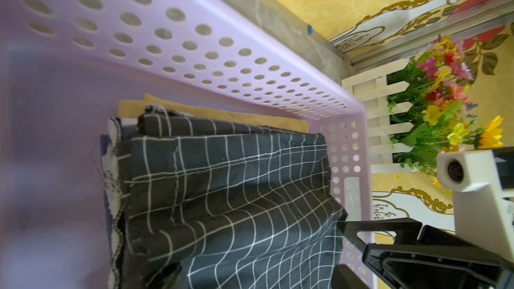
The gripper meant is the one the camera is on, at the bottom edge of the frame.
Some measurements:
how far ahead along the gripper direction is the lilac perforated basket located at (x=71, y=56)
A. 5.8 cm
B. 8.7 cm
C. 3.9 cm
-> A
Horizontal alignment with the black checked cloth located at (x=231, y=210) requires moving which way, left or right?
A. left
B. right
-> A
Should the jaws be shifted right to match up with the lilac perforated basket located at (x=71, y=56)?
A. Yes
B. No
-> B
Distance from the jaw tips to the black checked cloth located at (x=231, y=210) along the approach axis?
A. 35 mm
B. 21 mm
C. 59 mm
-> A
